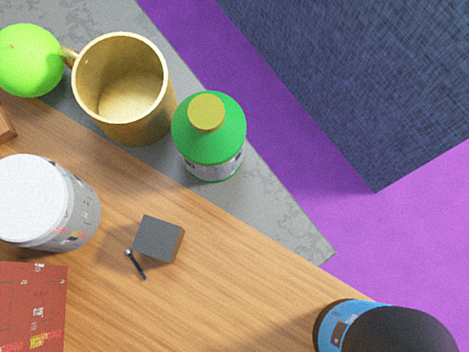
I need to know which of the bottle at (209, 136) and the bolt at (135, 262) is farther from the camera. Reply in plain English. The more distant is the bolt.
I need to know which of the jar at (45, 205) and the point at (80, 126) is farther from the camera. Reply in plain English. The more distant is the point at (80, 126).
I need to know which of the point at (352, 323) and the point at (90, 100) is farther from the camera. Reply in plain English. The more distant is the point at (90, 100).
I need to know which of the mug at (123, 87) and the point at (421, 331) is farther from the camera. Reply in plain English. The more distant is the mug at (123, 87).
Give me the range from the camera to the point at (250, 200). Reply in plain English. Estimated at 23.1 inches.
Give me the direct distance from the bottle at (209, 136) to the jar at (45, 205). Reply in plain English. Close to 5.8 inches.
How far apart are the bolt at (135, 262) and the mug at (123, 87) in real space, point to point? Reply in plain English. Roughly 7.4 inches.
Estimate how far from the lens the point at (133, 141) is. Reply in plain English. That's 22.4 inches.
